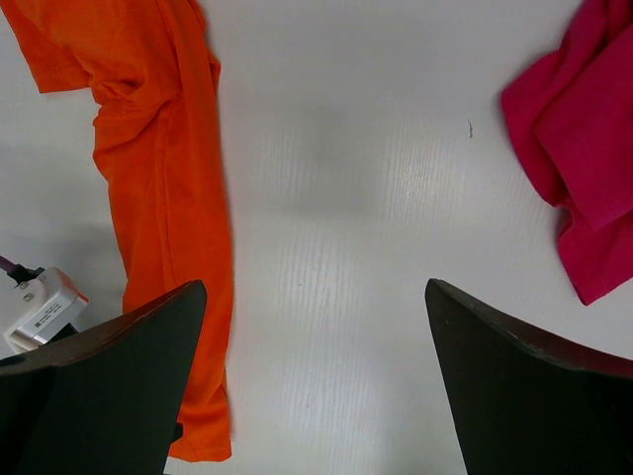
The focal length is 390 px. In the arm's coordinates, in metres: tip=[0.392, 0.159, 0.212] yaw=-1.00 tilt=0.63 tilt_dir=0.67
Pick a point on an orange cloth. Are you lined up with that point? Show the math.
Orange cloth: pixel (145, 63)
Spot straight below the gripper: (332, 206)
Error right in the picture: about -0.141 m
Error up in the picture: about 0.113 m
Picture right, in the arm's axes = (cos(yaw), sin(yaw)) = (cos(-1.00), sin(-1.00)) = (0.540, -0.841)
Picture up, in the arm's axes = (-sin(yaw), cos(yaw)) = (0.841, 0.540)
Move = error right * picture right + error up * picture up = -0.141 * (0.540, -0.841) + 0.113 * (0.841, 0.540) = (0.019, 0.180) m
Target = tip + move = (0.392, 0.159) + (0.019, 0.180) = (0.411, 0.339) m
Distance to move = sqrt(0.019^2 + 0.180^2) = 0.181 m
Lined up (within 0.02 m)? 0.181 >= 0.02, so no
